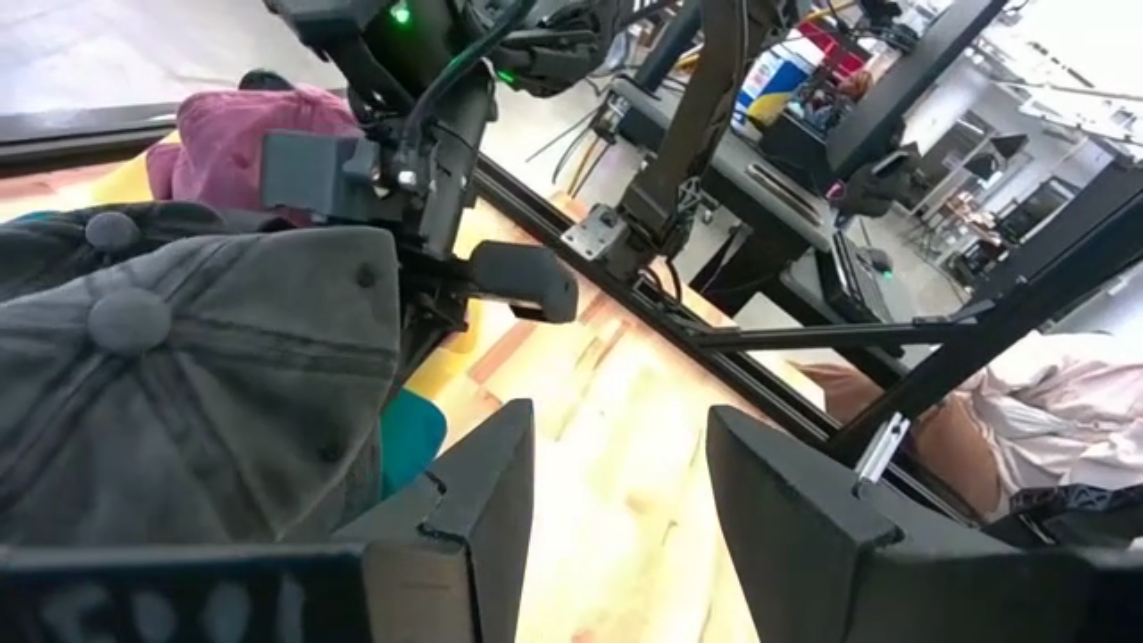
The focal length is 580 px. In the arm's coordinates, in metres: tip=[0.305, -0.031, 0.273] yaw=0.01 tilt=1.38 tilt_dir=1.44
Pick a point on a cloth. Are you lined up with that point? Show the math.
Cloth: at (204, 170)
Going straight down, the gripper lands: below the image
Gap right in the image ≈ -0.170 m
Gap up in the image ≈ 0.248 m
Image right, in the arm's axes = (cos(yaw), sin(yaw)) = (cos(0.01), sin(0.01)) = (1.000, 0.010)
Image up, in the arm's axes = (-sin(yaw), cos(yaw)) = (-0.010, 1.000)
Move = gap right * image right + gap up * image up = -0.170 * (1.000, 0.010) + 0.248 * (-0.010, 1.000) = (-0.172, 0.246) m
New position = tip + move = (0.305, -0.031) + (-0.172, 0.246) = (0.133, 0.215) m
Length of the move = sqrt((-0.172)^2 + 0.246^2) = 0.300 m
Lined up (within 0.02 m)? 0.300 >= 0.02, so no
